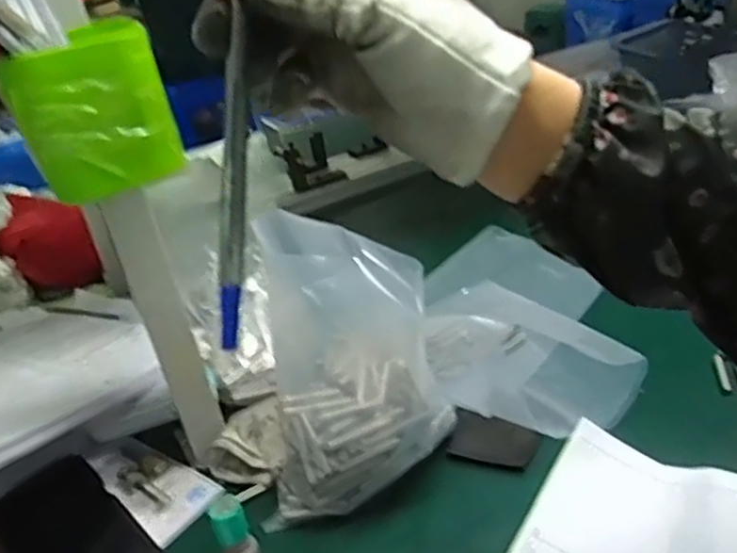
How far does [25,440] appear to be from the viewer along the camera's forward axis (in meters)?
0.54

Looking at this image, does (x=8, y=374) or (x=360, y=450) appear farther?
(x=8, y=374)

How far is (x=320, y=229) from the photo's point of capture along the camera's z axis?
19.76 inches

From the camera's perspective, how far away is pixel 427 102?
237 millimetres

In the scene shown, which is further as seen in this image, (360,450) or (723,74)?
(723,74)

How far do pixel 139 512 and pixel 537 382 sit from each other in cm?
34.8

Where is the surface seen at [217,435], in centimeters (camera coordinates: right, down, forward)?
(-12.1, 13.0, 57.6)

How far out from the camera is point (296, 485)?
0.52 meters

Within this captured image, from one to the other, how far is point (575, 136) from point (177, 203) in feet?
1.78

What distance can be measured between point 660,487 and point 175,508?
1.249ft

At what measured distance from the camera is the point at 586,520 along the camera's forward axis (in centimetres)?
47.6

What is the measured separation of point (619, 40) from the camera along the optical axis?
124.0cm

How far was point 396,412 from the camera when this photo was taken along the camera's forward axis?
49.4cm

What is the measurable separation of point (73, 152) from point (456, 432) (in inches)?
14.33

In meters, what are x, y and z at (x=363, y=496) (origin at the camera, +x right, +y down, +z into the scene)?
(-0.001, 0.163, 0.506)

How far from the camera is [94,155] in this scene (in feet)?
1.25

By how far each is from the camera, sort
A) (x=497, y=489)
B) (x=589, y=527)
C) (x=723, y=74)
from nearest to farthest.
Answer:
(x=589, y=527)
(x=497, y=489)
(x=723, y=74)

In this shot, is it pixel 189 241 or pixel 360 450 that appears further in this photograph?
pixel 189 241

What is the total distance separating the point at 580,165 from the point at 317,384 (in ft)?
1.14

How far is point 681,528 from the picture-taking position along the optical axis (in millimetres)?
453

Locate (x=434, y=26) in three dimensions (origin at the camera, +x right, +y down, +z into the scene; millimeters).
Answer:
(23, -86, 224)

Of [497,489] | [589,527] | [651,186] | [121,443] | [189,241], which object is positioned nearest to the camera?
[651,186]

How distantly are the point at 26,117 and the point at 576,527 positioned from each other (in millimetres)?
433
